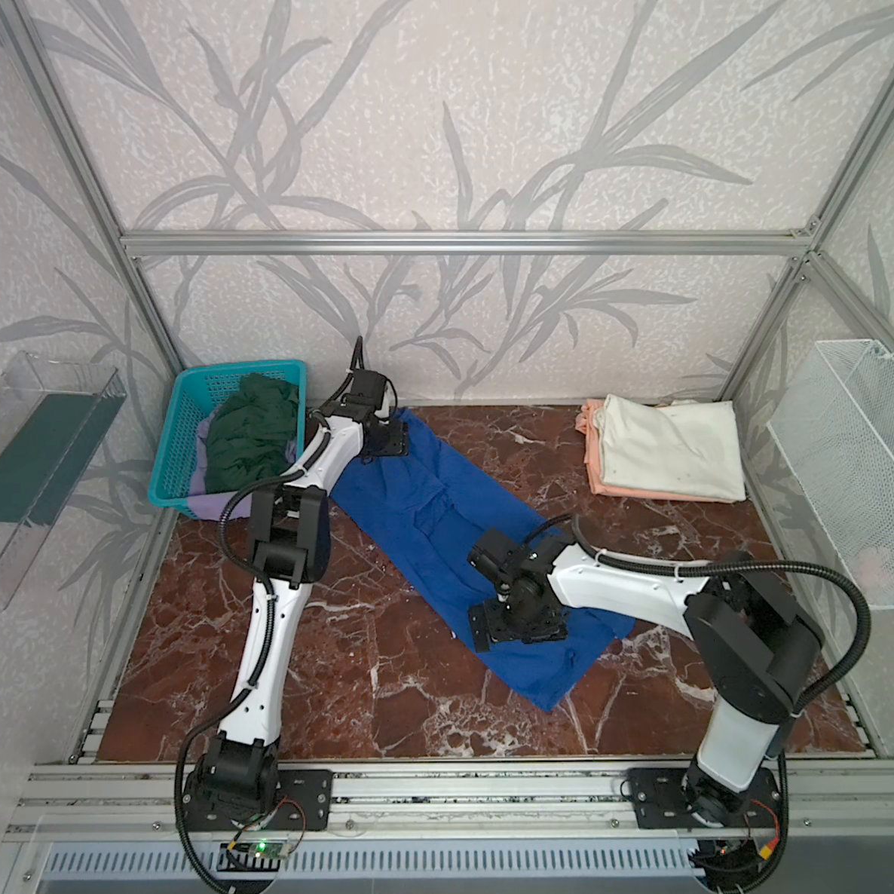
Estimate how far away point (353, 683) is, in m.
0.86
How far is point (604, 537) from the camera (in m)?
1.03
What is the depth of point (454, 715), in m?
0.82
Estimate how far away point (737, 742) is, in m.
0.58
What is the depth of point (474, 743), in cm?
79.9
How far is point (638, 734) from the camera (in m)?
0.81
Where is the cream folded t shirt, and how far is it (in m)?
(685, 450), 1.099 m
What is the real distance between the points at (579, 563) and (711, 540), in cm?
53.5
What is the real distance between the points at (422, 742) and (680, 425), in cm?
78.6
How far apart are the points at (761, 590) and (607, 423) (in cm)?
66.2
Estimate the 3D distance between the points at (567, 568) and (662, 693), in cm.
37.6
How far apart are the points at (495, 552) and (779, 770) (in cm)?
48.9
